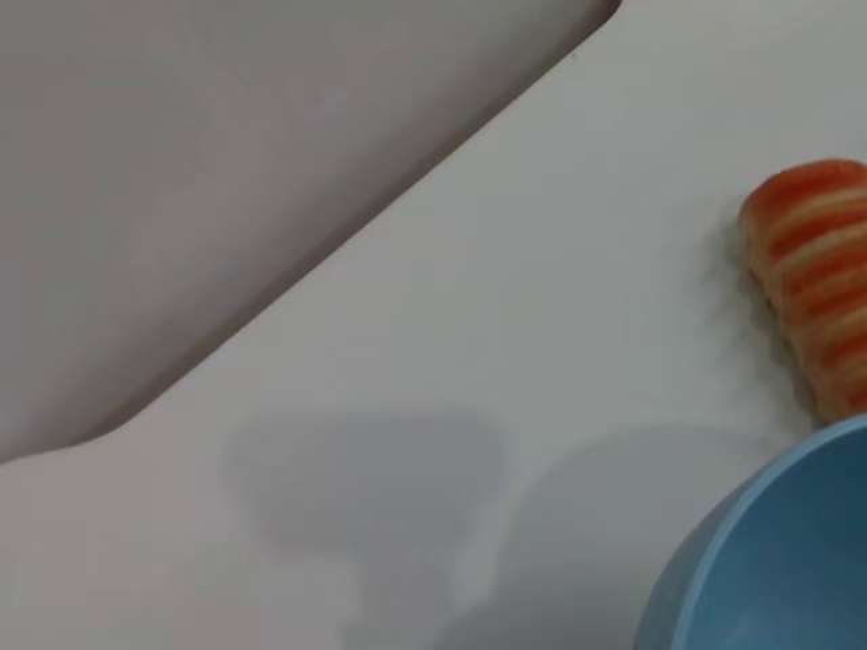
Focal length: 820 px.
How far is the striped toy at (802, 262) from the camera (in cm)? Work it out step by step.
True size ≈ 8.0 cm
Edge pixels: (802, 165), (802, 375)
Apparent size = 375 - 165 = 210 px
Depth = focal length · true size / apparent size = 820 · 8.0 / 210 = 31.2 cm
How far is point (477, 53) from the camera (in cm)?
38.8
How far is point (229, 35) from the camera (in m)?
0.277
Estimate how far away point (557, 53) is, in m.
0.438
